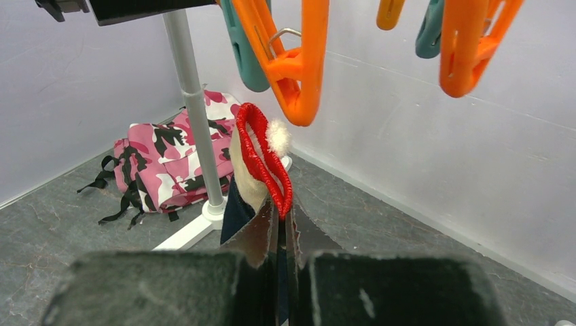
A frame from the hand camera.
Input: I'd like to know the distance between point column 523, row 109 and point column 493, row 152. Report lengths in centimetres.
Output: It comes to 7.2 centimetres.
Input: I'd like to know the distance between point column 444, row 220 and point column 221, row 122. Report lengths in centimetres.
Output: It comes to 51.0 centimetres.
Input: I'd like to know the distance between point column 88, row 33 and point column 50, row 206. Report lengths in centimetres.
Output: It comes to 35.7 centimetres.
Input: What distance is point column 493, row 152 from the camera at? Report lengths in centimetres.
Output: Roughly 42.5 centimetres from the viewpoint.
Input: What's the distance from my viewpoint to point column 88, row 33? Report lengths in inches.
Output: 23.8 inches or so.
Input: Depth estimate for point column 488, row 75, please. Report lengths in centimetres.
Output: It's 38.1 centimetres away.
